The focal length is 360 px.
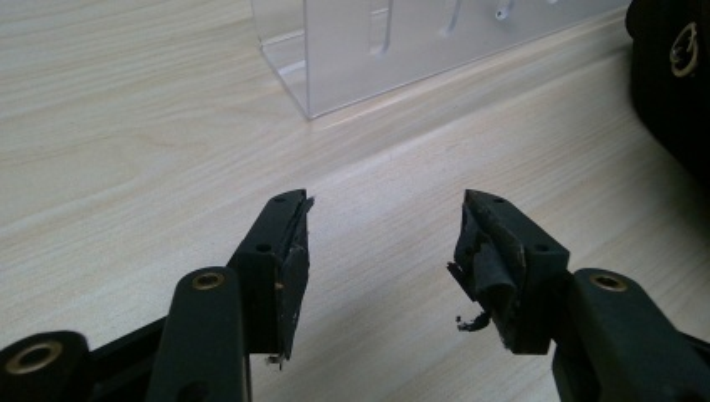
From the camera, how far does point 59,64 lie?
19.9 centimetres

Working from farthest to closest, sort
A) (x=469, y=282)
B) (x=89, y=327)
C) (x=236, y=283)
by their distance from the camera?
(x=89, y=327) > (x=469, y=282) > (x=236, y=283)

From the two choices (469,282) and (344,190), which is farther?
(344,190)

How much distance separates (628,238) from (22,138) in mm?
290

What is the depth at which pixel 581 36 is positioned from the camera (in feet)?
0.824

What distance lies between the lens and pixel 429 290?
0.148 m

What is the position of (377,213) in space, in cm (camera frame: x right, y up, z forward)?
(1.0, -0.6, 16.5)

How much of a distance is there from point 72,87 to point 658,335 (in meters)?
0.251

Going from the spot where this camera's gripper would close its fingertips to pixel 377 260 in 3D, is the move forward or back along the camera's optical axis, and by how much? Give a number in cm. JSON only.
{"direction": "forward", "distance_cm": 3.9}

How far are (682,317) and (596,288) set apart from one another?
5.05 inches

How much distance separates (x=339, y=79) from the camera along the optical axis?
0.585 feet

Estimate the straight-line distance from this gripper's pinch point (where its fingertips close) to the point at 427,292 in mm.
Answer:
49

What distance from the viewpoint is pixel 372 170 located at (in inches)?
6.97

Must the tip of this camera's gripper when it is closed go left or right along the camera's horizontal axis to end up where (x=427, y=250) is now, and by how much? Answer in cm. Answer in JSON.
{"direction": "right", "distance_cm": 2.2}

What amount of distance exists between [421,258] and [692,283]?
0.397 ft

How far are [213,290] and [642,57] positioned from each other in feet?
0.872

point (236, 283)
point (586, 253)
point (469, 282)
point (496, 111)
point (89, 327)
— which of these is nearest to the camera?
point (236, 283)

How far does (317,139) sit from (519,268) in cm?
12.9

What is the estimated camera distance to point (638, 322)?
0.059 m

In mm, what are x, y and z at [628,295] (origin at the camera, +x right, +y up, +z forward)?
(49, -17, 65)

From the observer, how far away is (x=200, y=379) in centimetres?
4.9

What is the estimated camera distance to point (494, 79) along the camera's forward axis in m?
0.219

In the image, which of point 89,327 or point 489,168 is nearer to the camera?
point 89,327

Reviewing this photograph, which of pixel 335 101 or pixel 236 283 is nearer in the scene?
pixel 236 283

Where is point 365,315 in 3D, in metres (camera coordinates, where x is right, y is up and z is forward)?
(0.004, -0.044, 0.140)

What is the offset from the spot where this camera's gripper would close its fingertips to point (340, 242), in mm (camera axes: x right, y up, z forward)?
(-16, -10, 42)

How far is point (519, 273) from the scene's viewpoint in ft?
0.248
